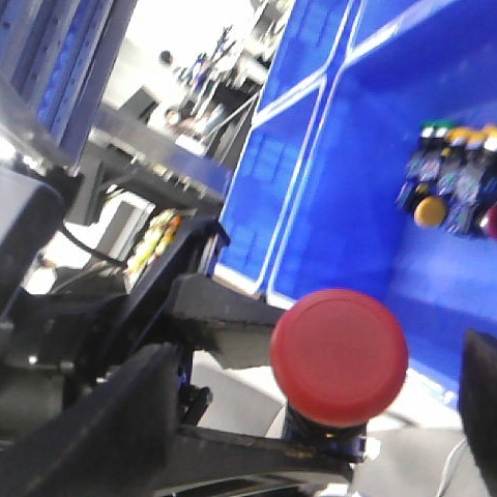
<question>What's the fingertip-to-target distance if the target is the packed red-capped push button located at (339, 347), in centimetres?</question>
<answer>1.5</answer>
